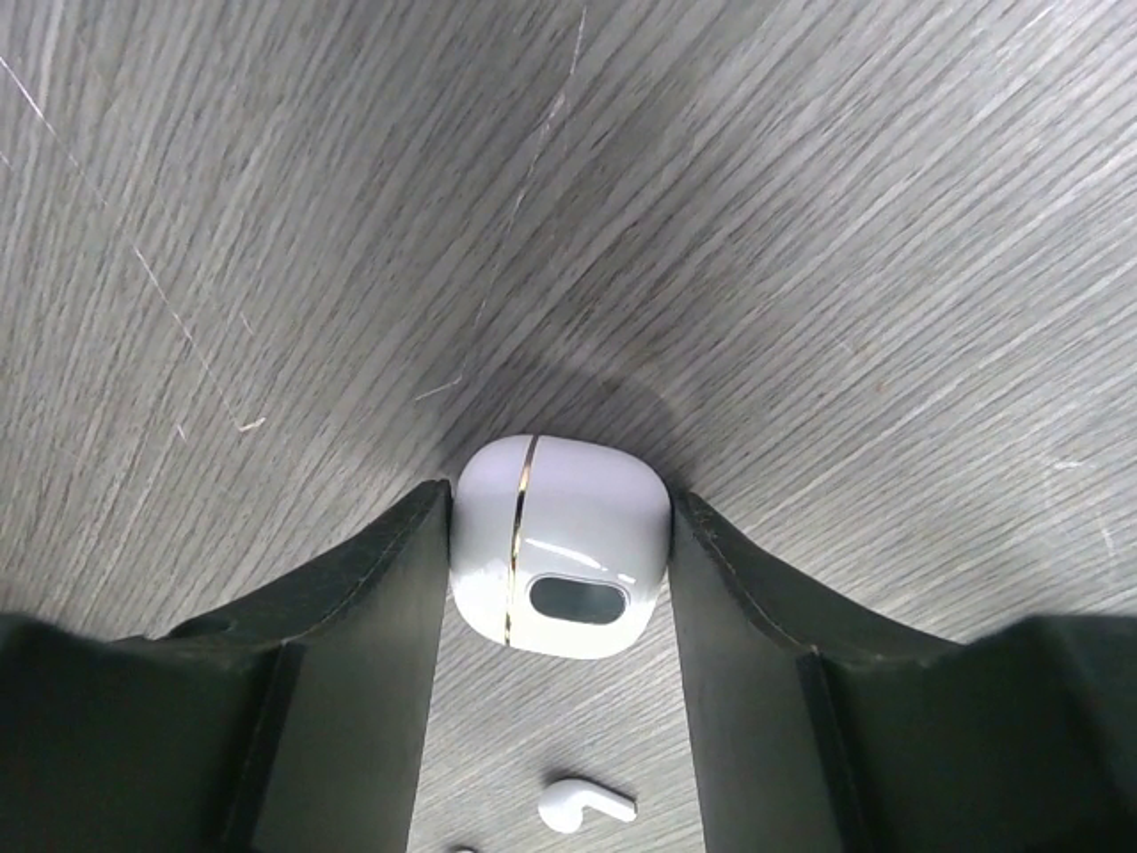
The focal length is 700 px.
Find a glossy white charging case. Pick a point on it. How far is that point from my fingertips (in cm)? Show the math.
Where the fingertips would meet: pixel (558, 509), depth ≈ 14.9 cm
Glossy white charging case: pixel (562, 542), depth ≈ 12.9 cm
Ahead = object depth − fingertip depth = 12.9 − 14.9 = -2.0 cm
Right of the fingertips ≈ 0.1 cm
Down from the fingertips ≈ 0.4 cm
Distance = √(ahead² + right² + down²) = √((-2.0)² + 0.1² + 0.4²) = 2.0 cm
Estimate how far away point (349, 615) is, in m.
0.079
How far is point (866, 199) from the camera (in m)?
0.108
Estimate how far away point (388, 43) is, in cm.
10.5
